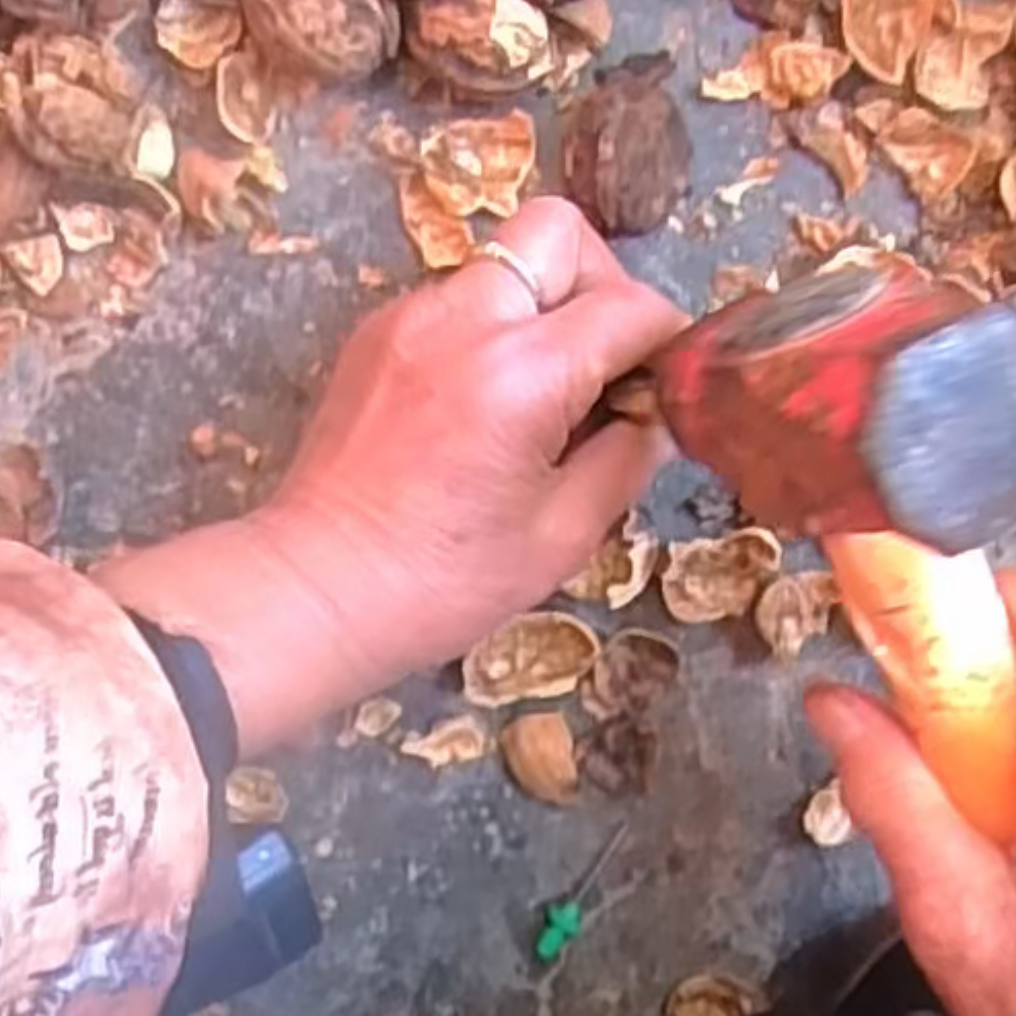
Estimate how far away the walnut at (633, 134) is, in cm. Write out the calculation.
Endpoints: (625, 58), (625, 237)
Physical size ≈ 4.2 cm
Size in the image = 237 − 58 = 179 px
Focal length ≈ 1360 px
Distance = focal length × physical size ÷ size in the image = 1360 × 4.2 ÷ 179 = 31.9 cm
